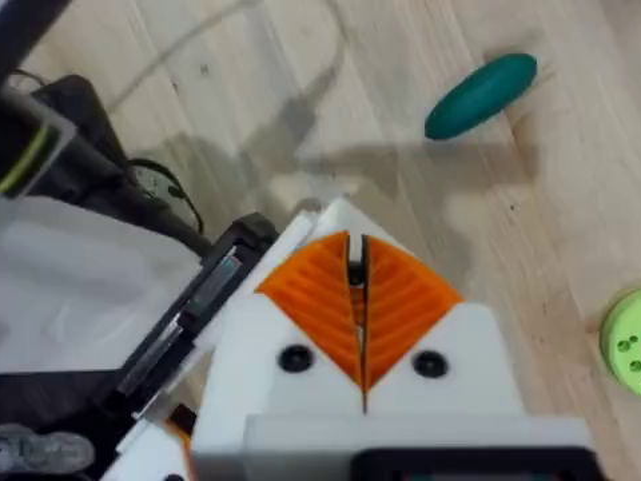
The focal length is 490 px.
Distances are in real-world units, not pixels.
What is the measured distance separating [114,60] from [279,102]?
13.5 centimetres

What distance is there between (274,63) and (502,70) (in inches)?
6.72

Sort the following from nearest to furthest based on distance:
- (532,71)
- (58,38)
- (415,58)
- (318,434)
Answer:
(318,434)
(532,71)
(415,58)
(58,38)

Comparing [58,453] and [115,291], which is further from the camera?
[58,453]

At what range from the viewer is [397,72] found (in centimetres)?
37.0

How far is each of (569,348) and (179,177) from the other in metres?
0.346

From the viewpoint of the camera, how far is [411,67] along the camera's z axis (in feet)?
1.206

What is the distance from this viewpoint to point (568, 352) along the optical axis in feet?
1.269

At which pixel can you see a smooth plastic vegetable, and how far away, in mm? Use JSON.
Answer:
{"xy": [481, 95], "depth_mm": 335}

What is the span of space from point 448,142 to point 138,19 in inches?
10.19

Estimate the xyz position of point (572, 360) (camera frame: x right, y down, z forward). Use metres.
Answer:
(0.206, 0.098, 0.387)

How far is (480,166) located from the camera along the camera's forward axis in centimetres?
37.3

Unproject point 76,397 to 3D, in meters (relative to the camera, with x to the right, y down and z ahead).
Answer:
(-0.686, 0.444, 1.441)

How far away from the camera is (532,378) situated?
1.292 ft

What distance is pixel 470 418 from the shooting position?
108 mm

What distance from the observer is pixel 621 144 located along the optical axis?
1.172ft

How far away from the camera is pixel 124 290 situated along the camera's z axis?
0.610 feet

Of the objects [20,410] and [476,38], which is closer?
[476,38]
